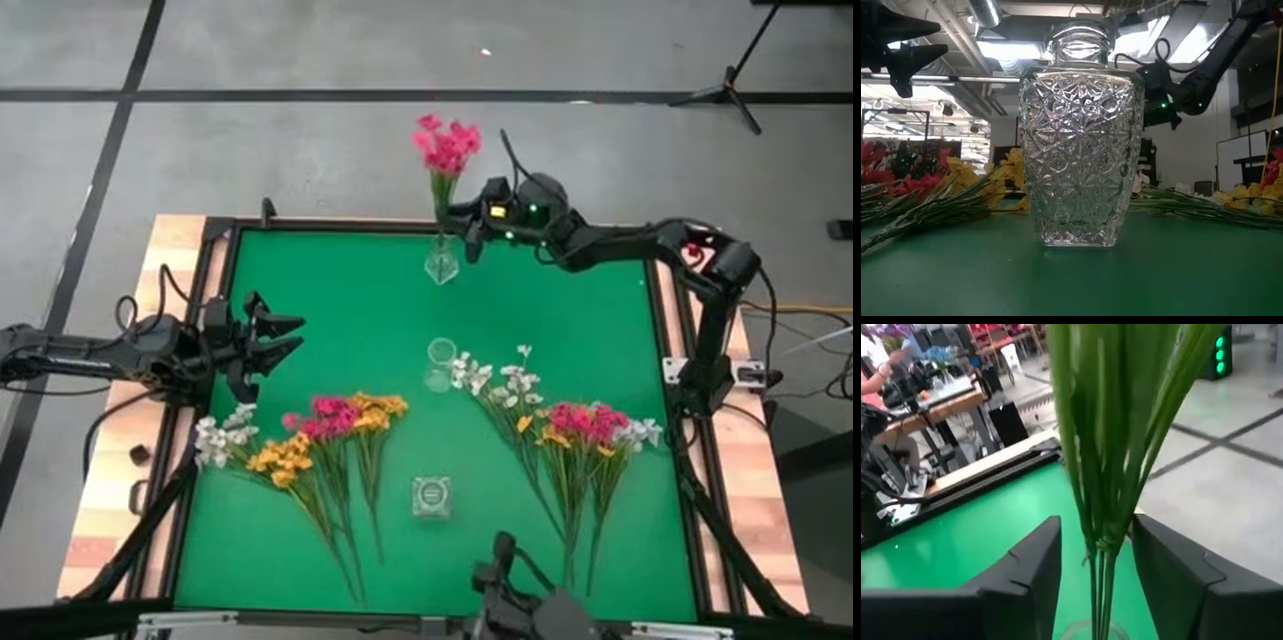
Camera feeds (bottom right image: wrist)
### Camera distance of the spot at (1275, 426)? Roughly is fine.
~1.9 meters

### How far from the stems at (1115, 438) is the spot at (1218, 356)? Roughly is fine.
~3.3 meters

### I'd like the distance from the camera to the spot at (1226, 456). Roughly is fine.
~1.8 meters

